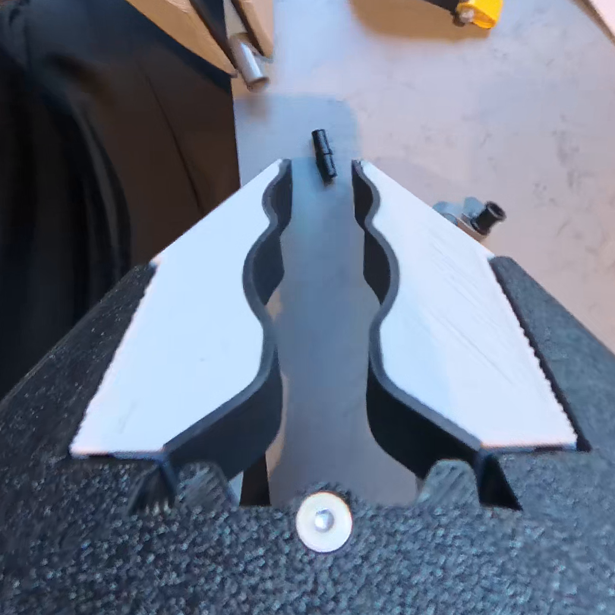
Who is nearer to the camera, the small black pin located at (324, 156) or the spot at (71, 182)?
the small black pin located at (324, 156)
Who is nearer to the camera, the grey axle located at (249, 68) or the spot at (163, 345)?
the spot at (163, 345)
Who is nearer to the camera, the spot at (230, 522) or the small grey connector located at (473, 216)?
the spot at (230, 522)
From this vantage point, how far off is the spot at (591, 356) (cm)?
Looks like 7.7 cm.
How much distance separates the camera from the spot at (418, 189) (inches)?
Approximately 6.0 in.
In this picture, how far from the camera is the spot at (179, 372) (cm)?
Around 7.7 cm.
